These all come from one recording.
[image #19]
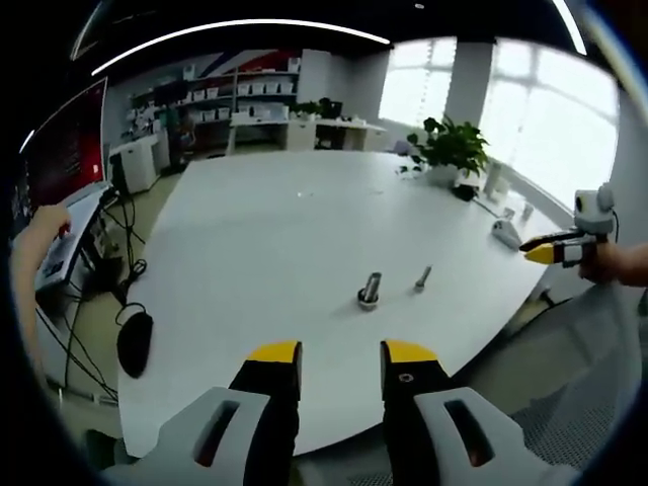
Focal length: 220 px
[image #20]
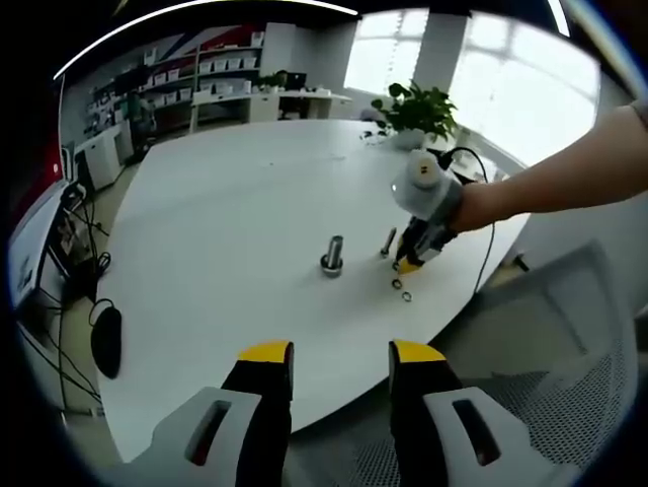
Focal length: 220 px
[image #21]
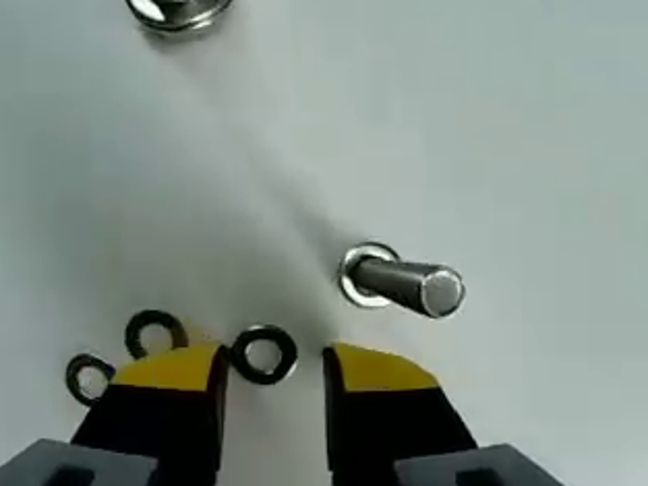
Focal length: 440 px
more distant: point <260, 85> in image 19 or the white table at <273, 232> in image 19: Point <260, 85> in image 19.
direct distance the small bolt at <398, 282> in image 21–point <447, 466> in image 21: 3.9 cm.
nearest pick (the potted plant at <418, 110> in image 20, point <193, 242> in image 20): Point <193, 242> in image 20.
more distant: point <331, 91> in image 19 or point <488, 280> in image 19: Point <331, 91> in image 19.
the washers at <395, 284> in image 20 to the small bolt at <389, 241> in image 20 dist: 7.5 cm.
